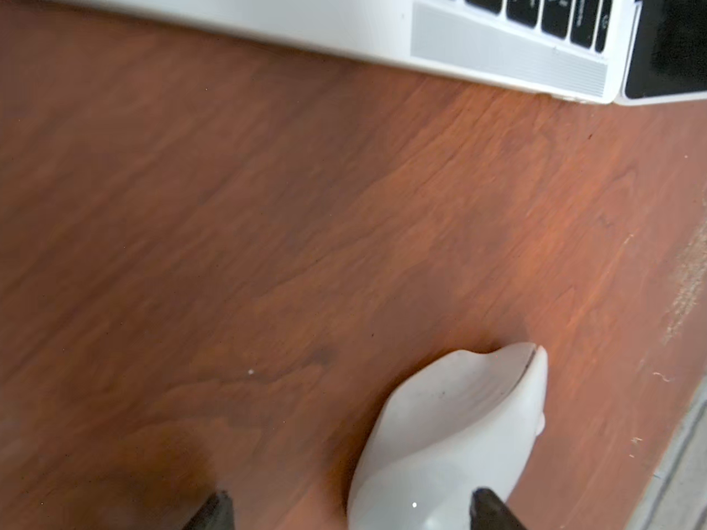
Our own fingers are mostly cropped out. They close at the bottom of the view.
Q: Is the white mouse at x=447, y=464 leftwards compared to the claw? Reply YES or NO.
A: NO
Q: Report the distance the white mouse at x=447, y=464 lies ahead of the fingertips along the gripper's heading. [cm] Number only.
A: 2.3
